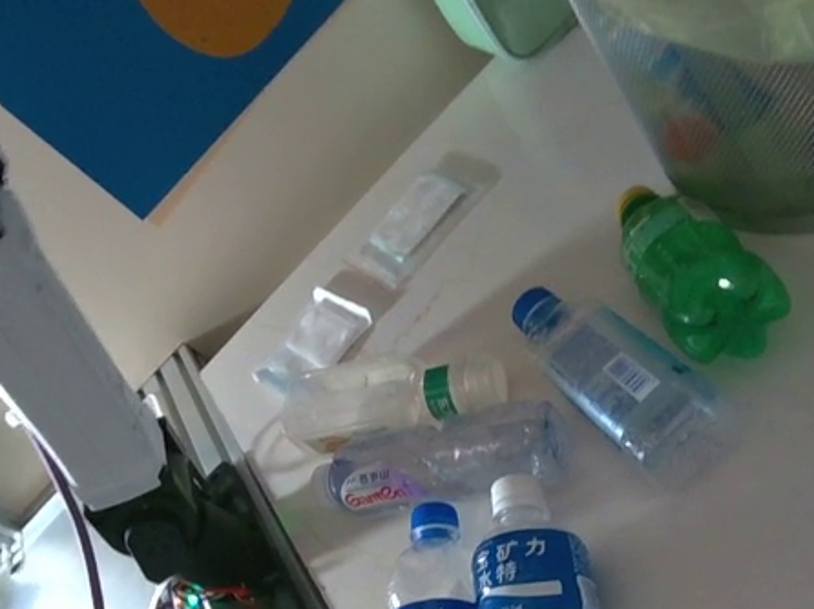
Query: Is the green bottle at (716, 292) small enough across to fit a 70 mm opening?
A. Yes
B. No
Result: A.
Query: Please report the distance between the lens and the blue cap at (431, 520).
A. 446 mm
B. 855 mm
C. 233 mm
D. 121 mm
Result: A.
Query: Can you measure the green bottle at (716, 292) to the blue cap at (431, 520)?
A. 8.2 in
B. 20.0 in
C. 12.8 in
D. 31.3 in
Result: A.
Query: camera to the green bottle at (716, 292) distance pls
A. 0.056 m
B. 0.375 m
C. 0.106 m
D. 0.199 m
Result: B.
